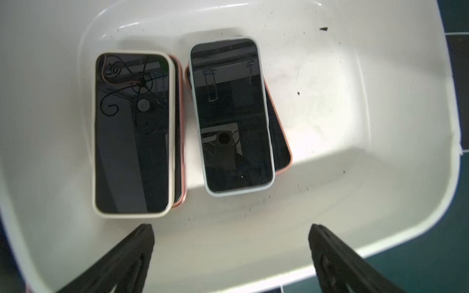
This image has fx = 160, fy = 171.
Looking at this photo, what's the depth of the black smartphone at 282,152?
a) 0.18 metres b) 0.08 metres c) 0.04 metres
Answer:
a)
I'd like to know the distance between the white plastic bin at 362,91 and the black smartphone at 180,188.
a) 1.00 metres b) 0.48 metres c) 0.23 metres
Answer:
c)
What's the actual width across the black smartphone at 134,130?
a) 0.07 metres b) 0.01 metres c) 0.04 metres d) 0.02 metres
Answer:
a)
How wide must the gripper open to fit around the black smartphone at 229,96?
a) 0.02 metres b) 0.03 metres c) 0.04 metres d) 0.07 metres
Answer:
d)
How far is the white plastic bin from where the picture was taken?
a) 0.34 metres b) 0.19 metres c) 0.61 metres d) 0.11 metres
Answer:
b)
